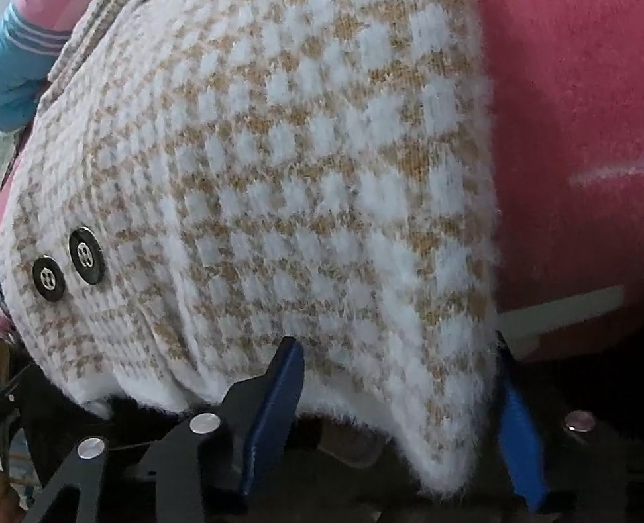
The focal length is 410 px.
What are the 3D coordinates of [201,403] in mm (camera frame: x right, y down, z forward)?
(-64, 73, 196)

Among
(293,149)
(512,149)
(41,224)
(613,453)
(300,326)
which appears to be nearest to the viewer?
(613,453)

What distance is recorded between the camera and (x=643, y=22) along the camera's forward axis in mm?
55

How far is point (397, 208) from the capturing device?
0.09 m

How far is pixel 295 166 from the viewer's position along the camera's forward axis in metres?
0.10

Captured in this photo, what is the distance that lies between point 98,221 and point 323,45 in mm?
137

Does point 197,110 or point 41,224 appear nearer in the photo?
point 197,110

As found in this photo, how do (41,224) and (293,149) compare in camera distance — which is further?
(41,224)

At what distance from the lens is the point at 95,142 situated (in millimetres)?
158

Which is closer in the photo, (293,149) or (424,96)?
(424,96)

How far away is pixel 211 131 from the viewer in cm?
11.6

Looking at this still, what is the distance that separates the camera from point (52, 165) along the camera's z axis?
19.5 centimetres

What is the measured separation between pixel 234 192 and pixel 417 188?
0.198 feet

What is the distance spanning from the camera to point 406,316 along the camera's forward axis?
3.69 inches

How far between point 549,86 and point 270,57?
7.0 cm

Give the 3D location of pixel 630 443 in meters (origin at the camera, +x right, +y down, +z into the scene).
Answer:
(0.060, 0.038, 0.058)

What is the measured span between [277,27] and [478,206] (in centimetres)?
7.0

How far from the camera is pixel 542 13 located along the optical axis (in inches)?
2.61

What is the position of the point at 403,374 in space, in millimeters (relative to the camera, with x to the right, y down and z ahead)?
(21, 30, 102)

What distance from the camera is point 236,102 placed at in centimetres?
10.8

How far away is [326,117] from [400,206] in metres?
0.03

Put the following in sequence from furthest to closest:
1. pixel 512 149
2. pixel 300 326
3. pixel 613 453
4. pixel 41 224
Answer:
pixel 41 224
pixel 300 326
pixel 512 149
pixel 613 453

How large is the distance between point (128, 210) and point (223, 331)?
0.06 m
